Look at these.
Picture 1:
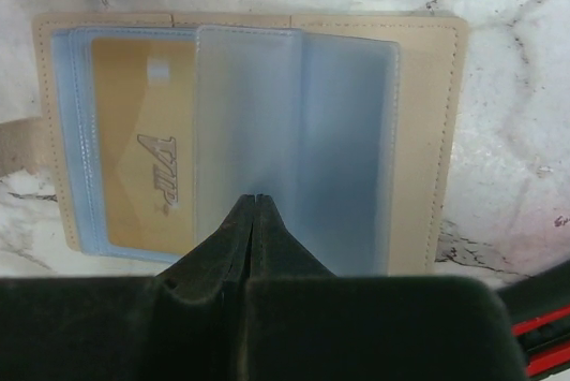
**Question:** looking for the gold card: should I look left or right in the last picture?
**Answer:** left

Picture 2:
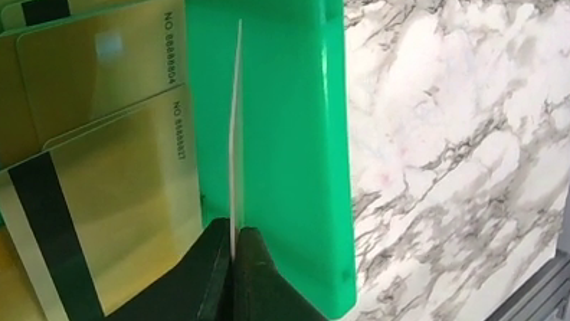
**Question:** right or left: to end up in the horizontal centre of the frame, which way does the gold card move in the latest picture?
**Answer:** right

